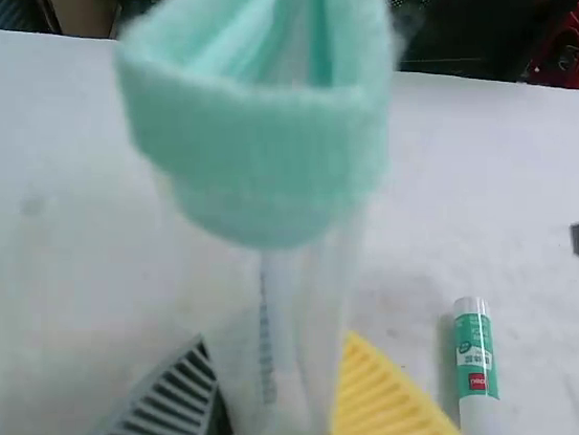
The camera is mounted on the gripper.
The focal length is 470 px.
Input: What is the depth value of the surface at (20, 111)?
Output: roughly 355 mm
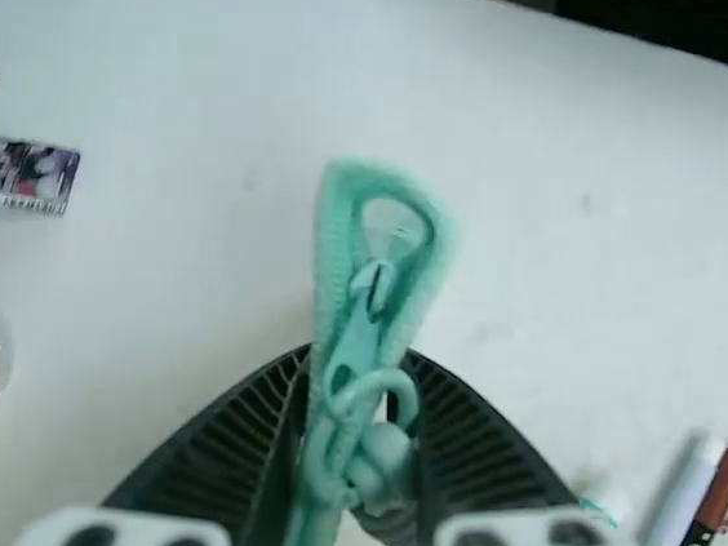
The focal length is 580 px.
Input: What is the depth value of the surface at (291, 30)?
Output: roughly 434 mm
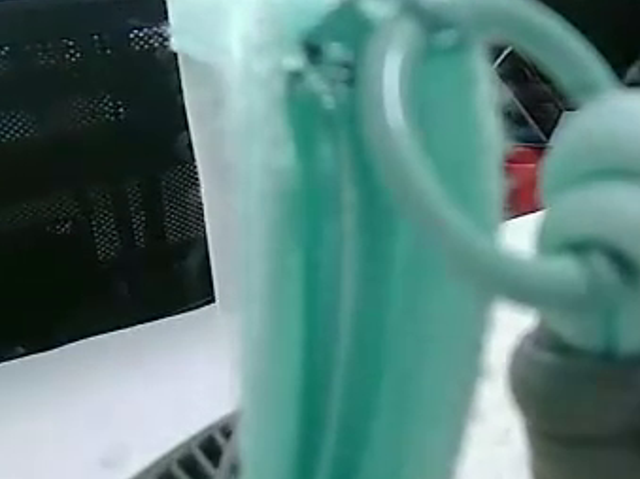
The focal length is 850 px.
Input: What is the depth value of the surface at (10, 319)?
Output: roughly 604 mm
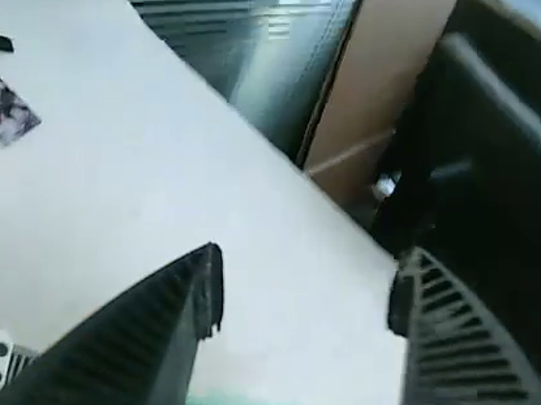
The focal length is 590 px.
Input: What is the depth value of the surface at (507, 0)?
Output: roughly 1398 mm
